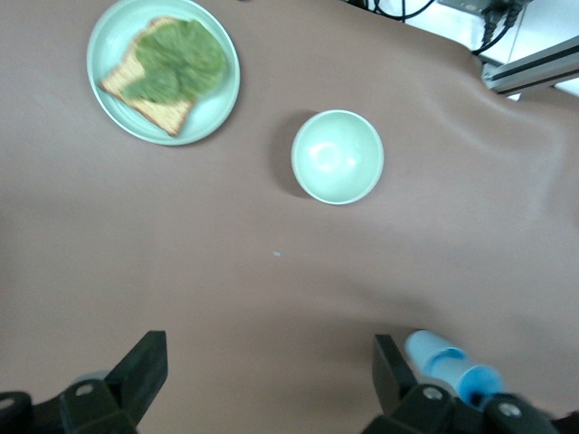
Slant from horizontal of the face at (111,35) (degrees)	14
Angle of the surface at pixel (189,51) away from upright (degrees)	85
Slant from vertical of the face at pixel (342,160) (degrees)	80
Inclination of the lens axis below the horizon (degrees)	78
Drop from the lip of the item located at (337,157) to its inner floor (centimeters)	3.2
